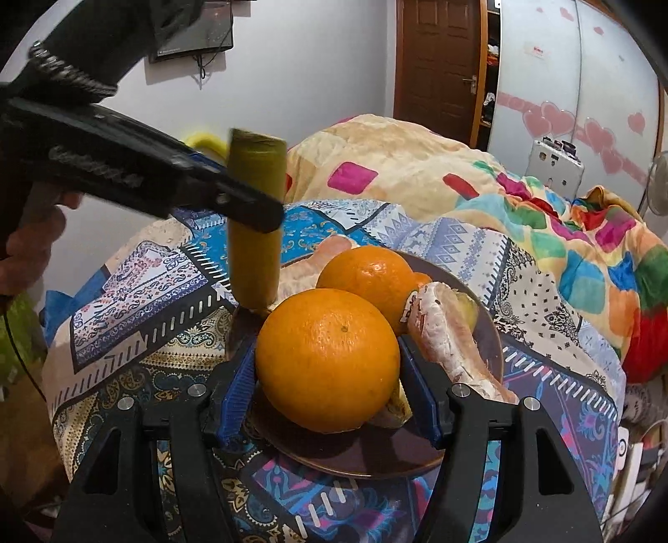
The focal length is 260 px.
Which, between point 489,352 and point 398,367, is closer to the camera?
point 398,367

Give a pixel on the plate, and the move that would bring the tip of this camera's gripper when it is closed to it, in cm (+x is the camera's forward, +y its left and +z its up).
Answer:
[334,459], offset (-2.4, -0.3, -5.4)

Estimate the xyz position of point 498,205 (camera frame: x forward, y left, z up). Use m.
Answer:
(0.390, -0.321, 0.134)

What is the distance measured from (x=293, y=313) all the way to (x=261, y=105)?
148.6 centimetres

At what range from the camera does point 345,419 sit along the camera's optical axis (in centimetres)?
8.6

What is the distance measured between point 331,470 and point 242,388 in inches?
2.47

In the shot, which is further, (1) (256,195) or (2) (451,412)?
(1) (256,195)

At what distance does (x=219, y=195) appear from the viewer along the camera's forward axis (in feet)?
0.316

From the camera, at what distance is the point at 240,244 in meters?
0.139

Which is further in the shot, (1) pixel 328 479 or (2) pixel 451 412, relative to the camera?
(1) pixel 328 479

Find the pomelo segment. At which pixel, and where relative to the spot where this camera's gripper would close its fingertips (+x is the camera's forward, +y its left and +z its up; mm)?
(446,334), offset (-18, -56, 9)

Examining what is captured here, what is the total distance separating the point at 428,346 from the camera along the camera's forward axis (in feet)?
0.375

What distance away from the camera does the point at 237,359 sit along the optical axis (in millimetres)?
92

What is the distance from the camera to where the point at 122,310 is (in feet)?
0.648

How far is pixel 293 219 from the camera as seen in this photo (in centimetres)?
39.5

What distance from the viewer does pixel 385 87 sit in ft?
6.730

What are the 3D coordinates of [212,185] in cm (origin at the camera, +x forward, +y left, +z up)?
(9.0, 4.5, 3.6)

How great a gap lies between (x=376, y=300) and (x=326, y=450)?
0.283 ft

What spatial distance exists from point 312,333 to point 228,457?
0.103m
